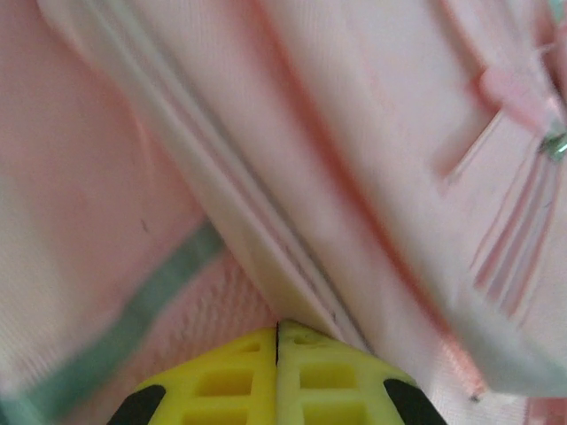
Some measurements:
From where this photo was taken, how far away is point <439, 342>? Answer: Measured from the camera, point <439, 342> is 115mm away.
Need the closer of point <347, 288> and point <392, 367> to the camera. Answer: In the comparison between point <347, 288> and point <392, 367>, the closer to the camera is point <392, 367>.
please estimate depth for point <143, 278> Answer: Relative to the camera, point <143, 278> sits at a depth of 87mm.
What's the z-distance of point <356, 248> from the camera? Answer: Point <356, 248> is at a depth of 101mm.
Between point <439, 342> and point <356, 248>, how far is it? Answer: distance from point <356, 248> to point <439, 342> is roughly 47mm
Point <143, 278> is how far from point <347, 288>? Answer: The direct distance between point <347, 288> and point <143, 278> works out to 56mm.
